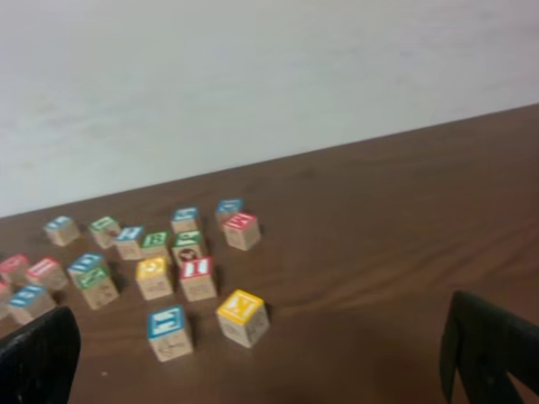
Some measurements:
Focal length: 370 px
Question: How far away along the pointing direction is the yellow block at (241, 304) from the gripper fingertips?
Answer: 0.172 metres

Question: How far away along the pointing direction is the pale block at (152, 268) from the gripper fingertips?
Answer: 0.242 metres

Question: Before grasping the pale block at (152, 268), should you move the gripper right? Answer yes or no.
Answer: no

Question: Q: lateral offset of the yellow block at (241, 304) from the end effector's fingertips.
Answer: left: 0.010 metres

